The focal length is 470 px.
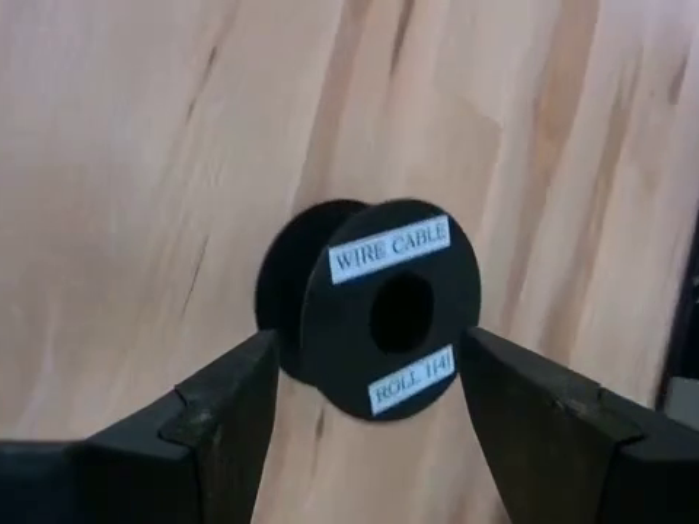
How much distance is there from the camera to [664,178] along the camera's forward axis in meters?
0.28

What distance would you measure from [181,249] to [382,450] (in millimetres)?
115

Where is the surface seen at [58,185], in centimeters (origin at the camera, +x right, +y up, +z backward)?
(-7.7, 2.0, -11.9)

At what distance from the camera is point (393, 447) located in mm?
194

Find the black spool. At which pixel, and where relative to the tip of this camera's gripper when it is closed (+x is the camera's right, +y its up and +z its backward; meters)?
(389, 309), offset (0.009, 0.005, -0.040)

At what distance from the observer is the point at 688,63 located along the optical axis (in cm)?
28.4

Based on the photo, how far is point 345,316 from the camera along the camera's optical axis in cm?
13.3

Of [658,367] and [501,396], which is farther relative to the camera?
[658,367]

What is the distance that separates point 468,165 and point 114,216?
13.7 centimetres

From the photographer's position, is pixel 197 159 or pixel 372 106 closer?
pixel 197 159

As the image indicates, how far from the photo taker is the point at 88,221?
0.12 meters

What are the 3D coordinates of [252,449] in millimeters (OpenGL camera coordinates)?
(-17, -32, -80)

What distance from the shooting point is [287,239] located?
0.507ft

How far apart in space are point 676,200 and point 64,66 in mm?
324

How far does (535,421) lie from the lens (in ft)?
0.25

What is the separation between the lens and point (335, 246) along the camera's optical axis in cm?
12.9

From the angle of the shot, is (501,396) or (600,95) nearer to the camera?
(501,396)

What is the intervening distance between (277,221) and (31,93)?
76 millimetres
